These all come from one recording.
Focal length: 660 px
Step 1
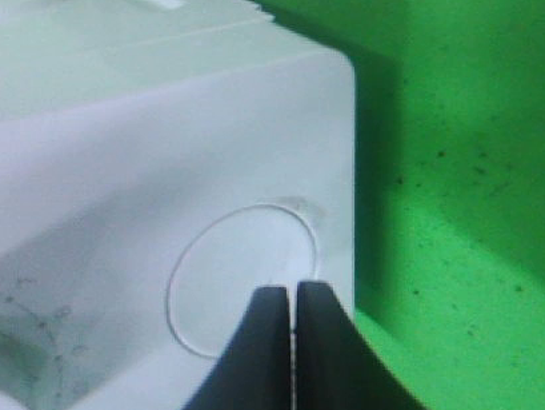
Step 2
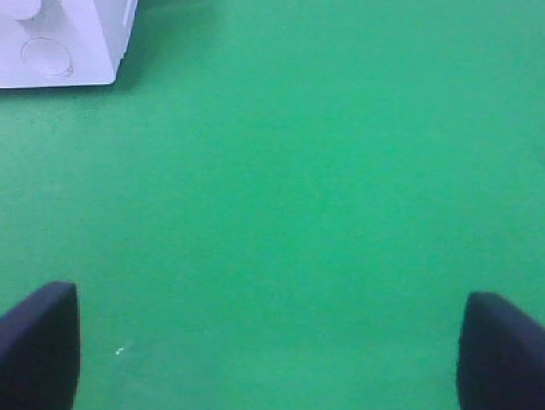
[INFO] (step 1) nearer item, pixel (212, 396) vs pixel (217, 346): pixel (212, 396)
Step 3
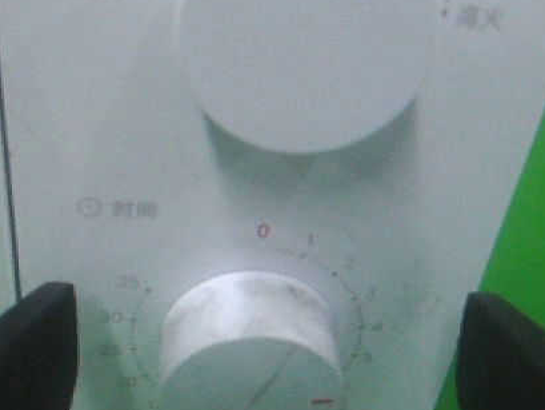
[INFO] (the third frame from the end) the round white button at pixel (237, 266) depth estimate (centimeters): 13.1
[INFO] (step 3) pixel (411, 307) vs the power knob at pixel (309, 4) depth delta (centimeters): 5.4
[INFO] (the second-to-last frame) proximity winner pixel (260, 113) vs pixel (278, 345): pixel (278, 345)
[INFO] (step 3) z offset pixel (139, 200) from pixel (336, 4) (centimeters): 3.2
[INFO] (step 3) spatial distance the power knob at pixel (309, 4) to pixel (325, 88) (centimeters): 1.3
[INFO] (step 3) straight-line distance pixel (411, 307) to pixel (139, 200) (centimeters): 6.1
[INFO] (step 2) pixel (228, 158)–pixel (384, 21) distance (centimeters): 20.3
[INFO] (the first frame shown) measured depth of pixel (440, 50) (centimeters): 13.5
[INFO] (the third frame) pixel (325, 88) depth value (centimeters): 9.5
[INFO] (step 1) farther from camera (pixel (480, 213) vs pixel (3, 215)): pixel (480, 213)
